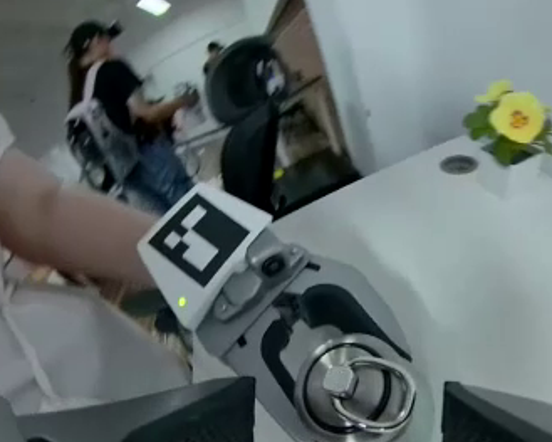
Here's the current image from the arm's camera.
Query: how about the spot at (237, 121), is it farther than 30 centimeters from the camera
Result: Yes
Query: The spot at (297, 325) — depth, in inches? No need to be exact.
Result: 12 inches
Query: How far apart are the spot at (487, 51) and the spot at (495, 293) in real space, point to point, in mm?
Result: 545 millimeters
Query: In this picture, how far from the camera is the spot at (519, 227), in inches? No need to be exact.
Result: 9 inches
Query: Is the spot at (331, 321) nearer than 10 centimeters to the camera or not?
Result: No
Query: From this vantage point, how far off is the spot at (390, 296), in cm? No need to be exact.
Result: 26 centimeters
